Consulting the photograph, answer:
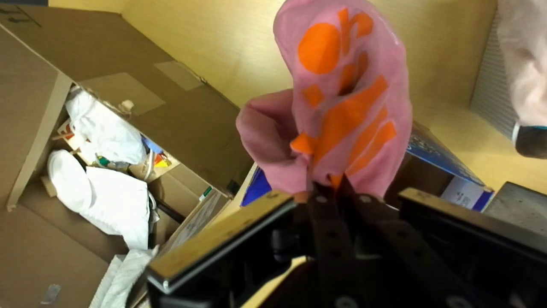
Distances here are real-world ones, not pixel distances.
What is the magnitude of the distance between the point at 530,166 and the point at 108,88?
0.664 m

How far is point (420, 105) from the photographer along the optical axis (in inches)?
21.07

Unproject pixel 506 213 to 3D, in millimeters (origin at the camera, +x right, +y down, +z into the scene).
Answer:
(398, 101, 537)

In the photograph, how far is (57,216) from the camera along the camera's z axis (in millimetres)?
691

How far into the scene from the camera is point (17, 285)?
55.6cm

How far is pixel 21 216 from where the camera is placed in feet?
2.108

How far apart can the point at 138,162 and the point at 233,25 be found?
0.318 metres

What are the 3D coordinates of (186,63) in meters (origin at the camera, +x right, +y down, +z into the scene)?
(-0.161, -0.170, 0.586)

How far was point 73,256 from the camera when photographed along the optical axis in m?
0.652

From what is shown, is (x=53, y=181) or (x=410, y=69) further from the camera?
(x=53, y=181)

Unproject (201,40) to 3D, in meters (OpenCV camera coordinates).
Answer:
(-0.130, -0.205, 0.567)

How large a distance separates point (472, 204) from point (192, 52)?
49.9 centimetres

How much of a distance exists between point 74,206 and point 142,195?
184 millimetres

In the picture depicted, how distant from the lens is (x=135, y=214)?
675 millimetres

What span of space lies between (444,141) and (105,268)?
72.3 cm

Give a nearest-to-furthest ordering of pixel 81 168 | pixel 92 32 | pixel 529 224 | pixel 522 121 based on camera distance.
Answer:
1. pixel 522 121
2. pixel 92 32
3. pixel 529 224
4. pixel 81 168

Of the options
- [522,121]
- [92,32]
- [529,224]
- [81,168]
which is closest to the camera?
[522,121]

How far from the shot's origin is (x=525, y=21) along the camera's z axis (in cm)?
33.2

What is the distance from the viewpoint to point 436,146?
42.8 centimetres

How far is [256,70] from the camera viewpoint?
567mm

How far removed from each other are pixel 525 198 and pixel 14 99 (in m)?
0.829

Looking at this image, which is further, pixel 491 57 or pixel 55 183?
pixel 55 183

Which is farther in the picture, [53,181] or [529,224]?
[53,181]
